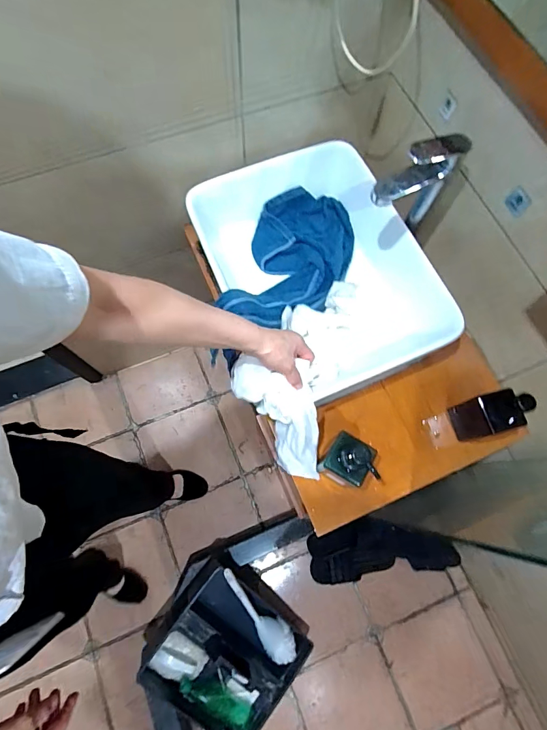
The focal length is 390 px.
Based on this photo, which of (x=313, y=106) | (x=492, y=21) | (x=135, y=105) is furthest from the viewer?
(x=313, y=106)

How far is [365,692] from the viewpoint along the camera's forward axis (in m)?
1.148

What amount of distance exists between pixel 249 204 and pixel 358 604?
119.3 cm

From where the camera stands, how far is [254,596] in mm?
1112

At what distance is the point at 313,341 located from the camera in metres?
0.694

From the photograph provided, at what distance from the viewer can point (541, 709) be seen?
1.042 metres

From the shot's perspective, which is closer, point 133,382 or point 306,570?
point 306,570

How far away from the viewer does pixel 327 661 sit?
117.4 cm

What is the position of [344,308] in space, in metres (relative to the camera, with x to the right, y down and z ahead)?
(0.135, -0.107, 0.731)

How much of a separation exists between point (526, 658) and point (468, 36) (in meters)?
1.464

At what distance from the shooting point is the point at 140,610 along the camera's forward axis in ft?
3.796

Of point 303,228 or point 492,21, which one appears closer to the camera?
point 492,21

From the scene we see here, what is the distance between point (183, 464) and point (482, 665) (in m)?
1.080

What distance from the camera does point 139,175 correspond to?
2.287 feet

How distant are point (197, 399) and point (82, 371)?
38.3 cm

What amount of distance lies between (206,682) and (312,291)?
3.513 feet

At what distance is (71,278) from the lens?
31.3cm

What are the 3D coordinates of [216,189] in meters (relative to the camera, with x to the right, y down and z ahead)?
(-0.111, -0.341, 0.748)

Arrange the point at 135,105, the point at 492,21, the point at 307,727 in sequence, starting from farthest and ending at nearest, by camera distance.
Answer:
the point at 307,727 → the point at 135,105 → the point at 492,21

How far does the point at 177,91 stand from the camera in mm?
608

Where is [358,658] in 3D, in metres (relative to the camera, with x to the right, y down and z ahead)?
(0.256, 0.890, 1.170)

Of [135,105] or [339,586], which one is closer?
[135,105]

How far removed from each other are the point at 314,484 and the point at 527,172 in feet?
1.934
